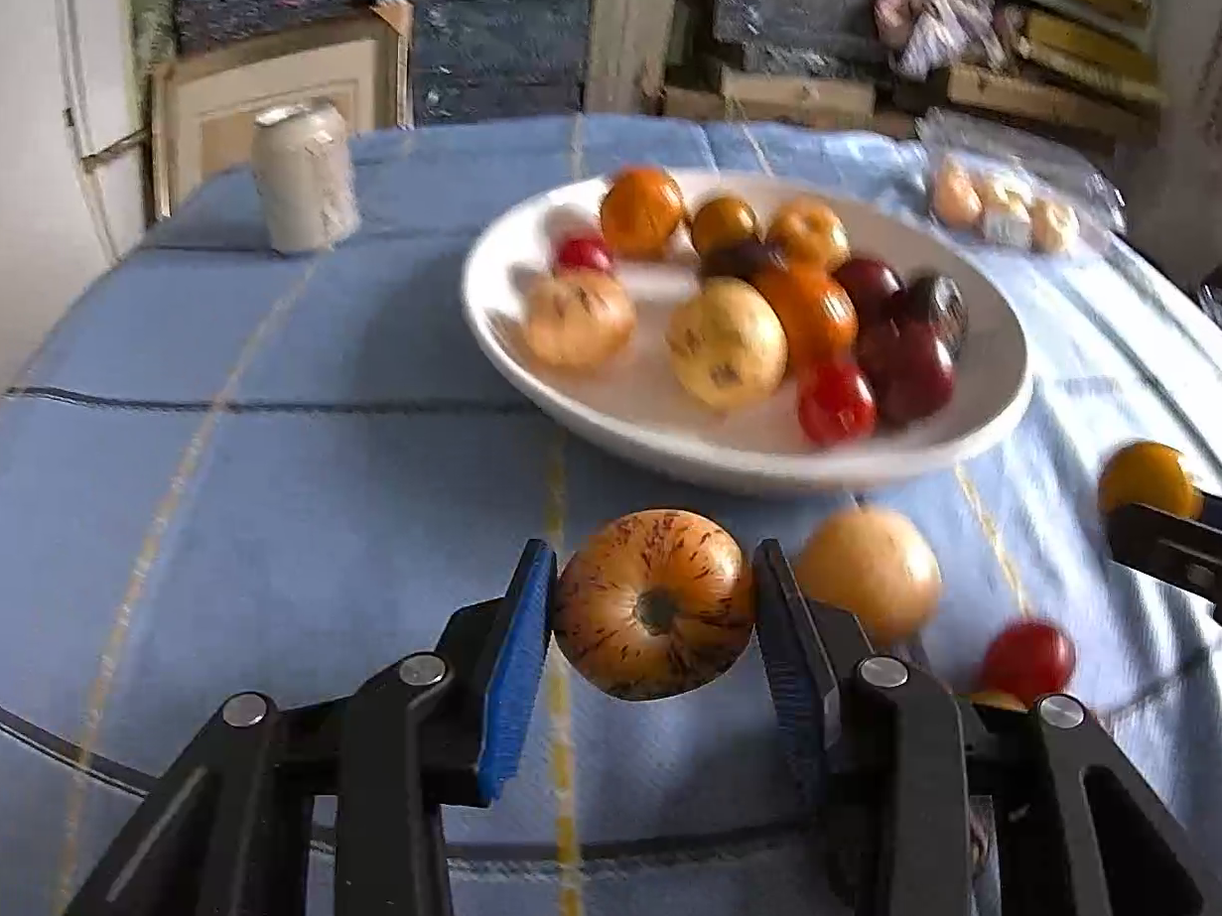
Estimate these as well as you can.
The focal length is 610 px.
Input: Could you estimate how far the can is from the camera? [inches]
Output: roughly 11.7 in
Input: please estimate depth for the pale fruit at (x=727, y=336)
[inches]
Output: roughly 8.1 in
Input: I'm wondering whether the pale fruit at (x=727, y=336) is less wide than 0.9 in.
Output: no
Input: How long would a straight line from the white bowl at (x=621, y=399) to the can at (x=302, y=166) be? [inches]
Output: roughly 9.7 in
